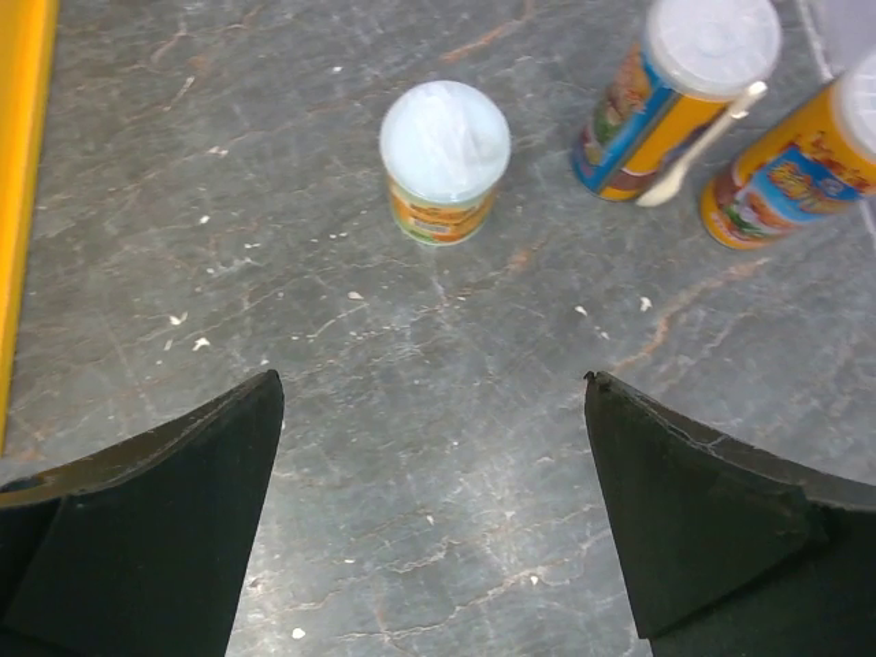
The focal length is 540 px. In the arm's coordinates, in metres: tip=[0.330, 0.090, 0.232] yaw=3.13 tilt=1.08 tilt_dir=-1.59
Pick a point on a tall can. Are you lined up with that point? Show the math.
Tall can: at (701, 51)
Where the gripper would land if lowered straight down: (427, 417)
Error right in the picture ≈ 0.131 m
Error up in the picture ≈ 0.170 m
Picture right, in the arm's axes = (cos(yaw), sin(yaw)) = (cos(3.13), sin(3.13)) = (-1.000, 0.012)
Picture up, in the arm's axes = (-sin(yaw), cos(yaw)) = (-0.012, -1.000)
Move = error right × picture right + error up × picture up = 0.131 × (-1.000, 0.012) + 0.170 × (-0.012, -1.000) = (-0.133, -0.168) m
Goal = tip + move = (0.330, 0.090) + (-0.133, -0.168) = (0.197, -0.078) m
Distance to move = √((-0.133)² + (-0.168)²) = 0.214 m
Lined up (within 0.02 m)? 0.214 ≥ 0.02, so no
